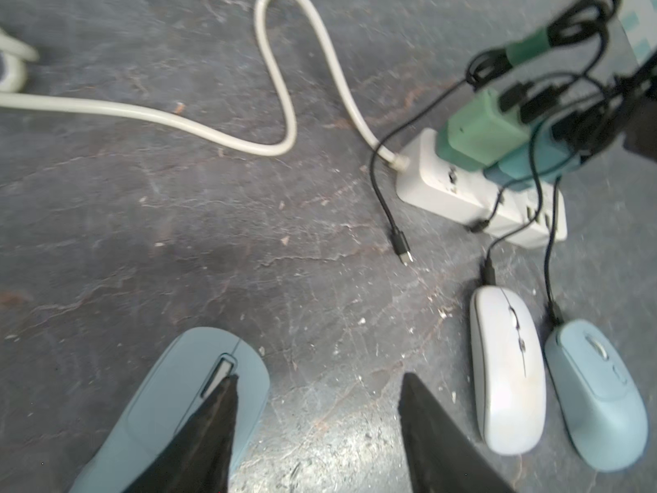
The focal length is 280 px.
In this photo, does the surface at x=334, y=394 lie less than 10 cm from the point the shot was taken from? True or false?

false

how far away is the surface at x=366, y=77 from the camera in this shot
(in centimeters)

~24.8 cm

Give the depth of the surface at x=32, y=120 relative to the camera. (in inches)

~5.8 in

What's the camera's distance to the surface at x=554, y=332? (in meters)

~0.249 m

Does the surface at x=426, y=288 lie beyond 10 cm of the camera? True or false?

true

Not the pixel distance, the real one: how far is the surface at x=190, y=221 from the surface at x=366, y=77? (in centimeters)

~19.3 cm

